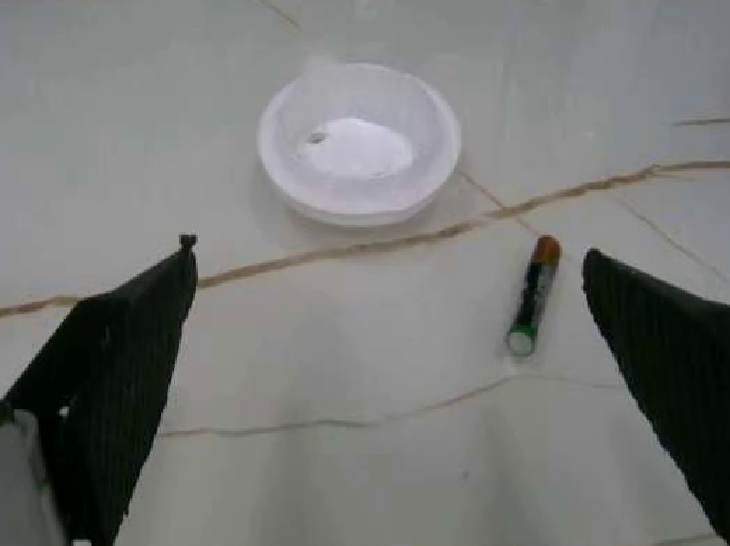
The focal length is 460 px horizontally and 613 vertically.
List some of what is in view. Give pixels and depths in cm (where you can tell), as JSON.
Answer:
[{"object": "round white lid", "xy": [357, 147]}, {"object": "small battery", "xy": [530, 296], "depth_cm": 17.8}]

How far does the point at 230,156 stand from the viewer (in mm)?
239

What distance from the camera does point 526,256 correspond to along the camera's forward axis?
199mm

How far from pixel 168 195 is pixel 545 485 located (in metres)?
0.19

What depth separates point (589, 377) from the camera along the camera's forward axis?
0.543ft

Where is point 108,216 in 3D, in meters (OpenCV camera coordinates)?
(-0.125, -0.021, 0.213)

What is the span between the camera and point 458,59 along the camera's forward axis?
30.1 cm

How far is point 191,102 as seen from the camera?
271 mm

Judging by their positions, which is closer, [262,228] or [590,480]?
[590,480]

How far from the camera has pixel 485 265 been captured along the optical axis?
0.642 feet

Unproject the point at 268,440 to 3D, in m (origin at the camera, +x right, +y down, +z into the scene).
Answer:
(-0.032, 0.041, 0.150)

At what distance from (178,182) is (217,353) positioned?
0.09 metres

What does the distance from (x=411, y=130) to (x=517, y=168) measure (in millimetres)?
57

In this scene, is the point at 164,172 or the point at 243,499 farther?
the point at 164,172

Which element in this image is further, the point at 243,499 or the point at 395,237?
the point at 395,237

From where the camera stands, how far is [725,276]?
0.636ft

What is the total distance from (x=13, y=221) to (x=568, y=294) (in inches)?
10.04

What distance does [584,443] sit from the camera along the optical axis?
0.497 feet
